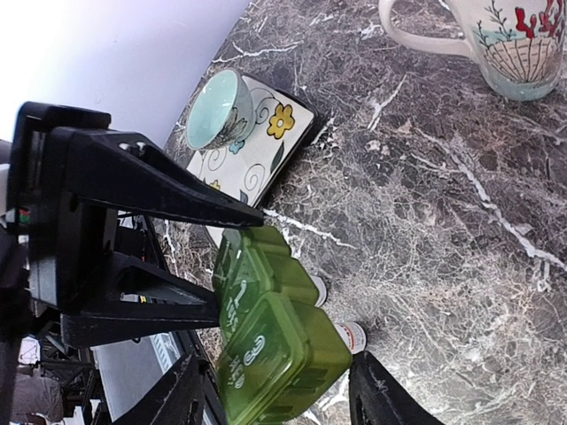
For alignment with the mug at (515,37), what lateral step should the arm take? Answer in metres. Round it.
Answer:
Right: 0.14 metres
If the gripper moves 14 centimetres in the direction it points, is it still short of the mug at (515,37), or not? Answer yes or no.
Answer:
No
